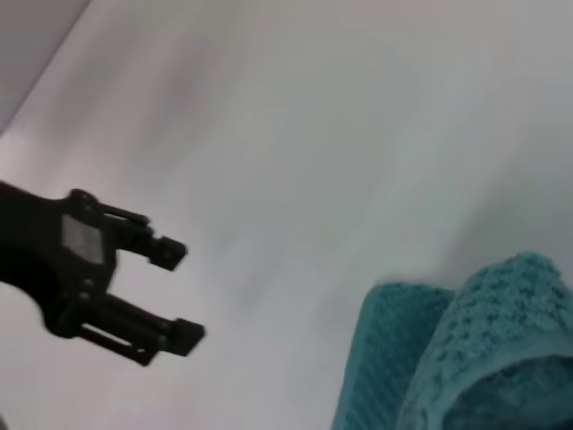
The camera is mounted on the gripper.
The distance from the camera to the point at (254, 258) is 325 millimetres.
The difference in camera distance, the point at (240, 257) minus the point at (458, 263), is 46 millimetres.
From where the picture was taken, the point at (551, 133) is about 276 millimetres away.
